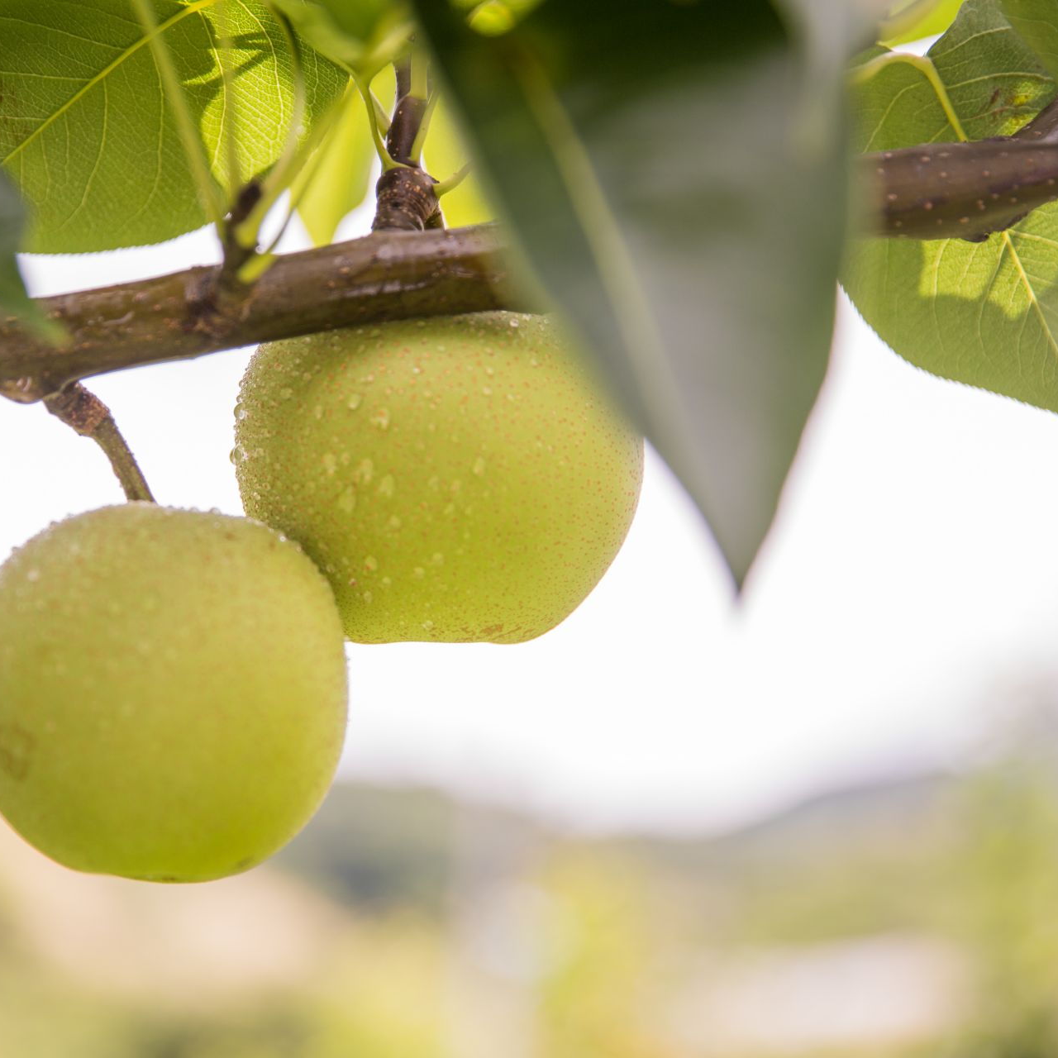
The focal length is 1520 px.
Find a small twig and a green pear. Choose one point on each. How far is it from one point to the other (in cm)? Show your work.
Small twig: at (403, 164), depth ≈ 29.1 cm
Green pear: at (440, 471), depth ≈ 26.9 cm
Gap in the image plane ≈ 6.0 cm
Depth gap = 29.1 − 26.9 = 2.2 cm
Straight-line distance = √(gap in the image plane² + depth gap²) = √(6.0² + 2.2²) = 6.4 cm
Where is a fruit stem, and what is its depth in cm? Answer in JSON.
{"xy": [102, 435], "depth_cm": 28.1}
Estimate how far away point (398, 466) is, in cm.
26.9
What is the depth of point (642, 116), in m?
0.188
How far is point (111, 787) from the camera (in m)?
0.245
